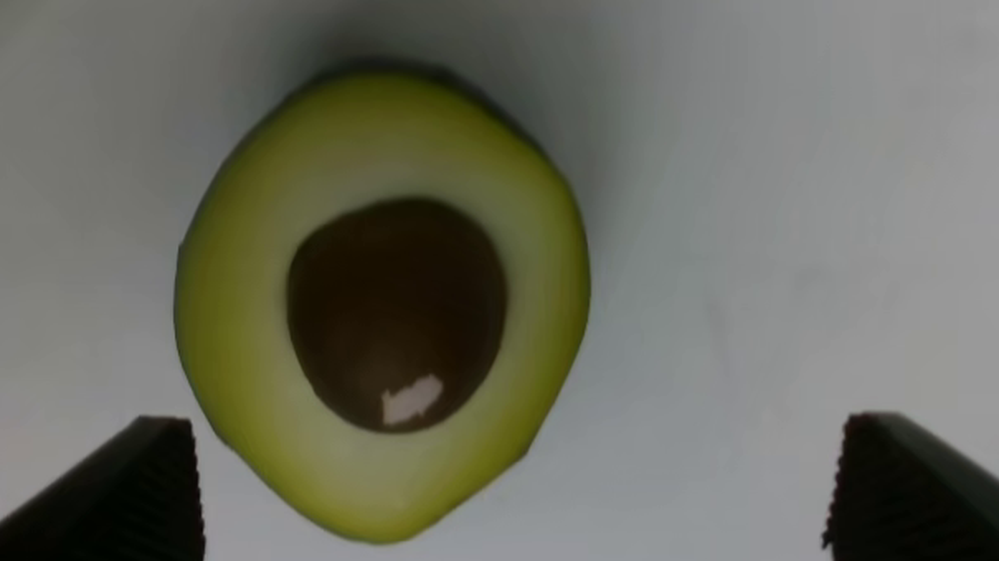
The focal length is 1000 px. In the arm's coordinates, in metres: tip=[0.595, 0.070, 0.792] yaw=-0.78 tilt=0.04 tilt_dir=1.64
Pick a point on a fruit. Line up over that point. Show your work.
Fruit: pixel (380, 304)
Where the gripper would land: (520, 343)
Gap right in the picture ≈ -0.020 m
Gap up in the picture ≈ 0.010 m
Picture right, in the arm's axes = (cos(yaw), sin(yaw)) = (cos(-0.78), sin(-0.78)) = (0.711, -0.703)
Picture up, in the arm's axes = (-sin(yaw), cos(yaw)) = (0.703, 0.711)
Move = gap right * picture right + gap up * picture up = -0.020 * (0.711, -0.703) + 0.010 * (0.703, 0.711) = (-0.007, 0.021) m
Goal = tip + move = (0.595, 0.070) + (-0.007, 0.021) = (0.588, 0.091) m
Distance to move = sqrt((-0.007)^2 + 0.021^2) = 0.022 m
Already lined up (within 0.02 m)? 0.022 >= 0.02, so no
